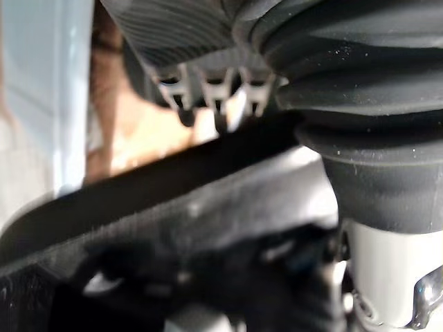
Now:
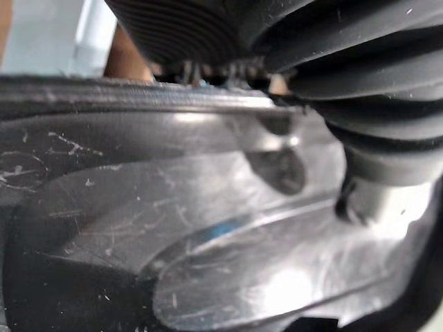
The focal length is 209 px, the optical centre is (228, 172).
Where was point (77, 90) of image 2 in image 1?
moved
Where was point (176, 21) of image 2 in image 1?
on the gripper
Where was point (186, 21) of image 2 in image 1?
on the gripper
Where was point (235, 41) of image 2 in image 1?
on the gripper
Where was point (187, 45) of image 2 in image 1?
on the gripper
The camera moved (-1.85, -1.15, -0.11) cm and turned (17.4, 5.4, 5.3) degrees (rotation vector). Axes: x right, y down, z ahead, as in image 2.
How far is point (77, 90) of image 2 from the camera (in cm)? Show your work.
Same point in image 1: it moved, so can't triangulate
Estimated depth ~ 8.1 cm
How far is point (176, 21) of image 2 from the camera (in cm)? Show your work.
Same point in image 1: it moves with the camera, so can't triangulate
Estimated depth ~ 6.3 cm
